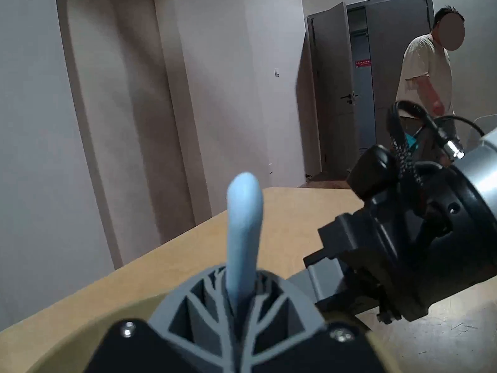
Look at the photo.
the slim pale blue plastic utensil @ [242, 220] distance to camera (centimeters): 9
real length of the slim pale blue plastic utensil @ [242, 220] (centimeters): 5
